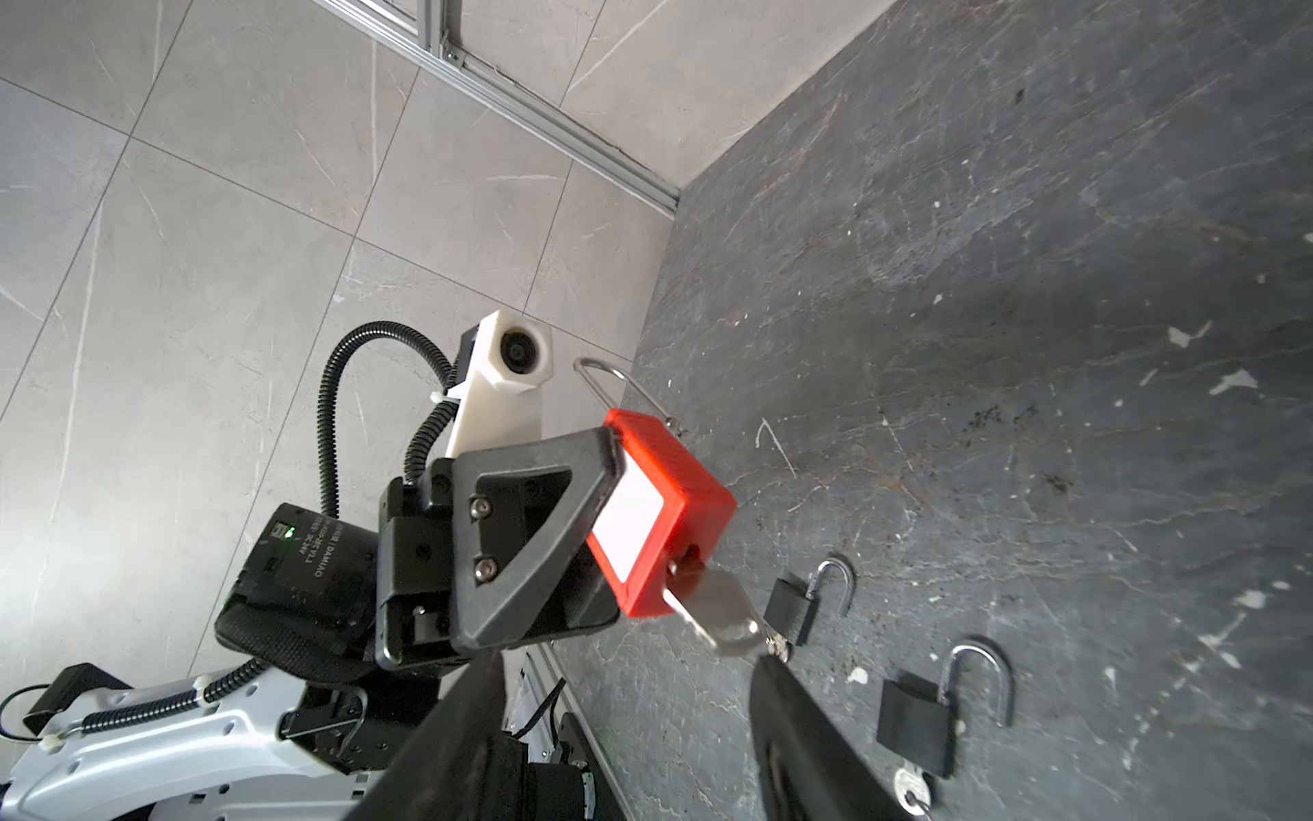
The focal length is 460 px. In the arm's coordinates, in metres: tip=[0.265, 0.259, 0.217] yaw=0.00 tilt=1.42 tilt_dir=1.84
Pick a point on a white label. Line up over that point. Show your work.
White label: pixel (630, 523)
Where the gripper would land: (1108, 774)
Error right in the picture ~ -0.006 m
Error up in the picture ~ 0.039 m
Picture right, in the arm's axes = (cos(yaw), sin(yaw)) = (cos(0.00), sin(0.00)) = (1.000, 0.000)
Picture up, in the arm's axes = (-sin(yaw), cos(yaw)) = (0.000, 1.000)
Move = error right * picture right + error up * picture up = -0.006 * (1.000, 0.000) + 0.039 * (0.000, 1.000) = (-0.006, 0.039) m
Goal = tip + move = (0.265, 0.259) + (-0.006, 0.039) = (0.259, 0.298) m
Distance to move = sqrt((-0.006)**2 + 0.039**2) = 0.039 m
Lined up before the move (within 0.02 m)? 0.039 >= 0.02, so no
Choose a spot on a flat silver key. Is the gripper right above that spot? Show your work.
Flat silver key: pixel (713, 611)
Where the gripper would land: (1108, 774)
Error right in the picture ~ 0.006 m (measured in the arm's xy plane; from this camera angle, the point appears left of the landing spot)
Error up in the picture ~ 0.015 m
Picture right, in the arm's axes = (cos(yaw), sin(yaw)) = (cos(0.00), sin(0.00)) = (1.000, 0.000)
Picture up, in the arm's axes = (-sin(yaw), cos(yaw)) = (0.000, 1.000)
Move = error right * picture right + error up * picture up = 0.006 * (1.000, 0.000) + 0.015 * (0.000, 1.000) = (0.006, 0.015) m
Goal = tip + move = (0.265, 0.259) + (0.006, 0.015) = (0.271, 0.274) m
Distance to move = sqrt(0.006**2 + 0.015**2) = 0.016 m
Lined up (within 0.02 m)? 0.016 < 0.02, so yes
